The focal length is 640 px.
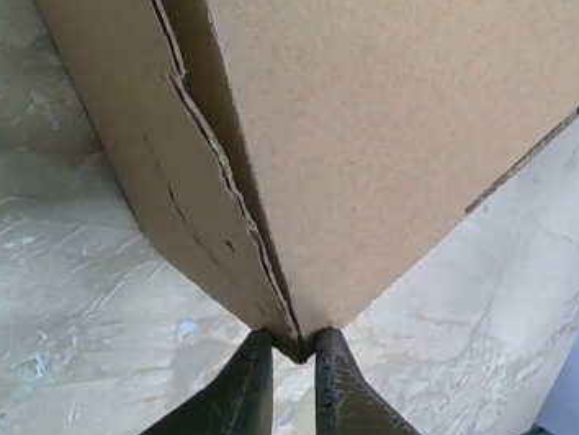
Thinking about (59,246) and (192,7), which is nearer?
(192,7)

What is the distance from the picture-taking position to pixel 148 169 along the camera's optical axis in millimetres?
142

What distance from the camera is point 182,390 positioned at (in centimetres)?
21.7

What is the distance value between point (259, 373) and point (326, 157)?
0.041 m

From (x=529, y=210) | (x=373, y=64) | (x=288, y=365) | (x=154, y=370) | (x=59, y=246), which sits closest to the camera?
(x=373, y=64)

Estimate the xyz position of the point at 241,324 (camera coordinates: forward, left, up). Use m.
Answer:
(0.224, 0.017, -0.038)

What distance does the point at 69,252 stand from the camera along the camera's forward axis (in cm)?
16.6

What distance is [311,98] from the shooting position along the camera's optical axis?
110 millimetres

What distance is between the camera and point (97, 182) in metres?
0.164

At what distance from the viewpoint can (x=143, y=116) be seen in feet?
0.408

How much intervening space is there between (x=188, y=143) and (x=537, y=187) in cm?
28.2

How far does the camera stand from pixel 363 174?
128mm

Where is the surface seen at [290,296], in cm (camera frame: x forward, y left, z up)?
(12.8, 0.0, -1.6)

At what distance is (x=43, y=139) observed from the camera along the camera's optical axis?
15.0cm

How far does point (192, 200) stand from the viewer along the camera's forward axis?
130 millimetres

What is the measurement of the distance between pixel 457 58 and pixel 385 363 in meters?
0.206

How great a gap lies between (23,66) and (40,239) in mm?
42

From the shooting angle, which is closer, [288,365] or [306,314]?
[306,314]

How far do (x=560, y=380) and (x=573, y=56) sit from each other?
495 mm

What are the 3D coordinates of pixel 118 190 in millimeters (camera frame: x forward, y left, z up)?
(169, 44, 7)

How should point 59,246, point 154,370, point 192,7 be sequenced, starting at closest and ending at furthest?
point 192,7, point 59,246, point 154,370

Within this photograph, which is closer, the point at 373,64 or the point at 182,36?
the point at 182,36
